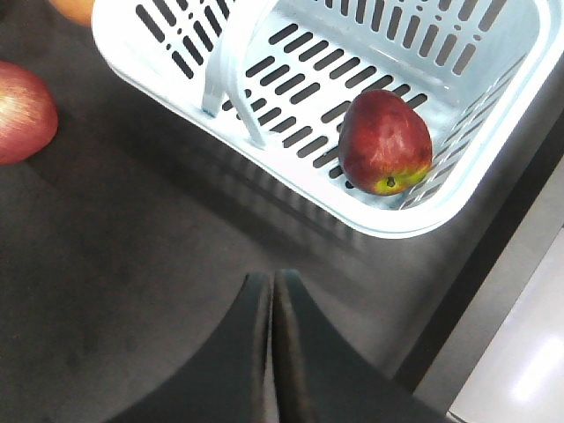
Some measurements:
Question: Of the spot at (383, 319) and the spot at (308, 387), which sits deeper in the scene?
Answer: The spot at (383, 319)

Question: How much distance separates the camera from the spot at (463, 277)? [inches]
Answer: Roughly 13.7 inches

Question: Does the spot at (439, 278) or the spot at (25, 181) sit farther from the camera?
Answer: The spot at (25, 181)

Question: Please verify whether the lens is less than 13 inches from the spot at (144, 200).
Answer: Nope

Question: How far from the camera would you say the spot at (282, 57) is? [inches]
Answer: Roughly 17.0 inches

